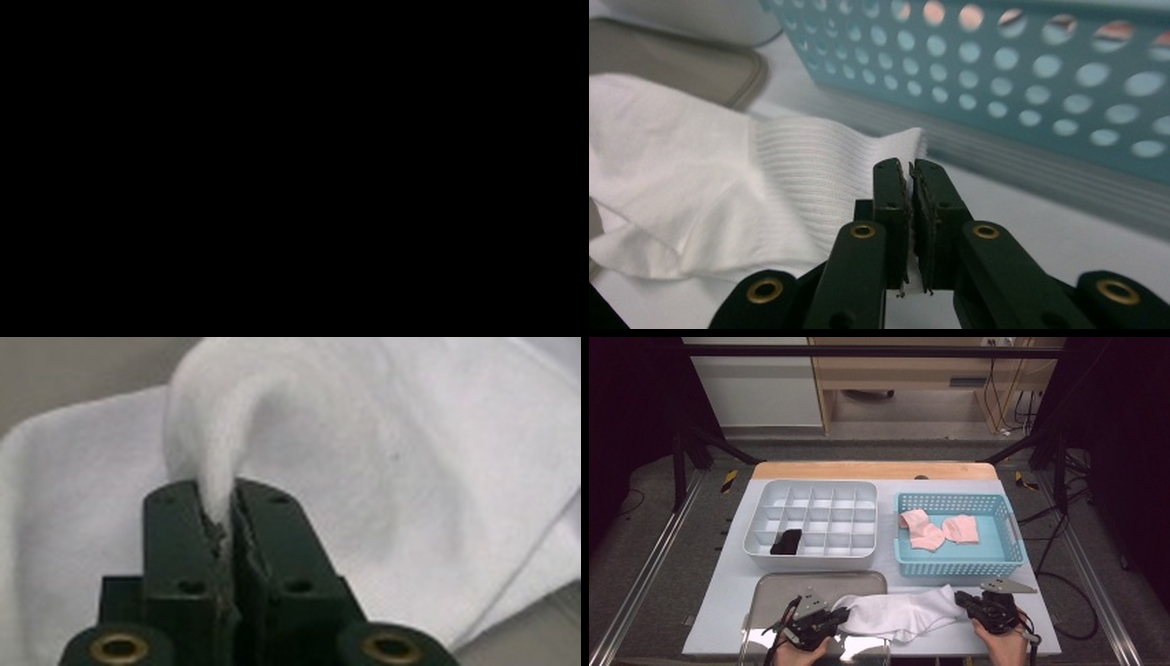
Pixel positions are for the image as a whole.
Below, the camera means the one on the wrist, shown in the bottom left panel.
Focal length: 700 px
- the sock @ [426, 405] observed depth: 18.3cm
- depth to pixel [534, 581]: 16.4cm
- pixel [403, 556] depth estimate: 14.5cm
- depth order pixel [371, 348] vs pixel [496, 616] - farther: pixel [371, 348]
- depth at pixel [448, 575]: 14.7cm
